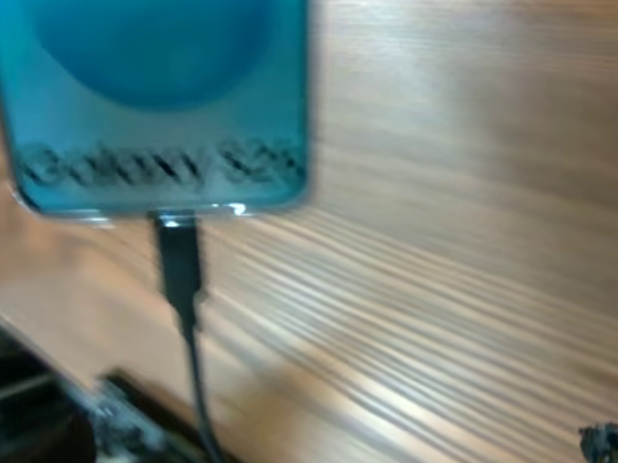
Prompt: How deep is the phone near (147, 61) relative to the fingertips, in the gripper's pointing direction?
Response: 44 mm

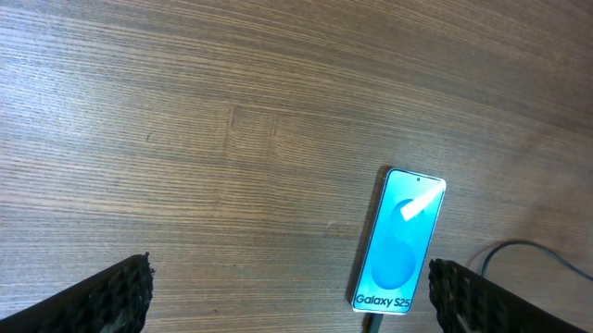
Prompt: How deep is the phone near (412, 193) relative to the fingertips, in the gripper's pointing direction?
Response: 183 mm

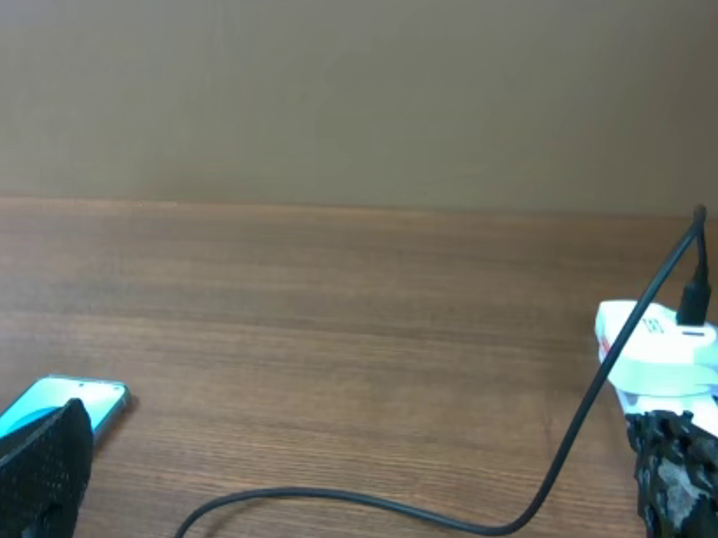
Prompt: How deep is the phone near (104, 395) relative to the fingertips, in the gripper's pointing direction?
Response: 208 mm

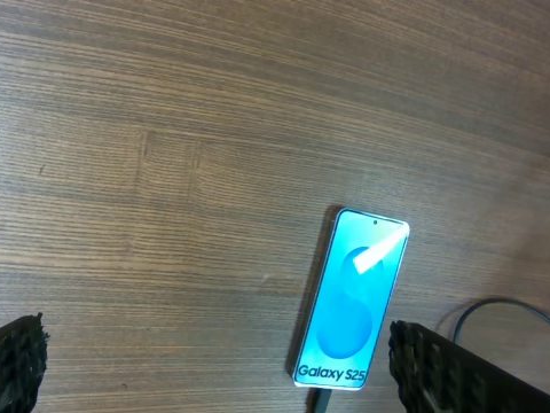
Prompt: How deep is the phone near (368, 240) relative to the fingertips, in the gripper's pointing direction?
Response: 183 mm

